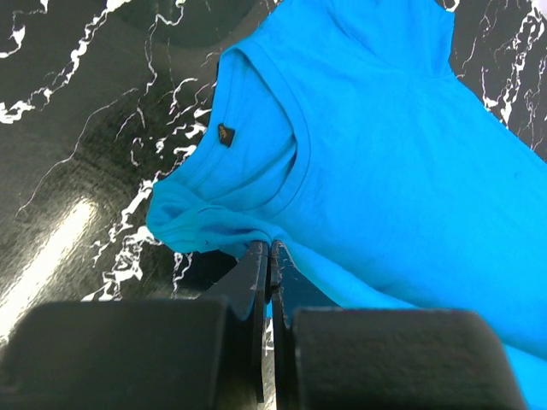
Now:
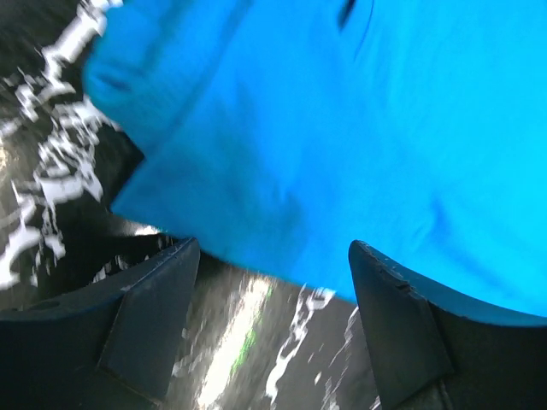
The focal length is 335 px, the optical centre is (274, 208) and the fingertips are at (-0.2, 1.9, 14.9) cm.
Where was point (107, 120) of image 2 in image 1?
[147, 240]
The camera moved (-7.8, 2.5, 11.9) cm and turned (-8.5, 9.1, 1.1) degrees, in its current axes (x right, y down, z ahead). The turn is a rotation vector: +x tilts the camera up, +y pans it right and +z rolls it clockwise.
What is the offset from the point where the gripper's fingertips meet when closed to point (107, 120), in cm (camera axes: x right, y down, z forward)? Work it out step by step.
Match in image 1: (147, 240)
Lens distortion: small
Corrected for the turn = (147, 240) rotated by (8.5, -9.1, -1.1) degrees = (82, 194)
Shift in y = 194 - 120 = 74 px
Pixels from centre = 194 - 208 = -14 px
Depth = (focal length * move down - pixels from centre * move ahead) / shift = (335 * 2.5 - (-14) * 11.9) / 74 = (837.5 - (-166.6)) / 74 = 1004.1 / 74 = 13.6 cm
Right of the camera = (x - centre x) * depth / focal length = (107 - 274) * 13.6 / 335 = -6.8 cm
Down from the camera = (y - centre y) * depth / focal length = (120 - 208) * 13.6 / 335 = -3.6 cm
Offset = (right, down, depth) - fingertips = (-6.8, -3.6, 13.6) - (-0.2, 1.9, 14.9) = (-6.6, -5.5, -1.3) cm
Between the fingers? no
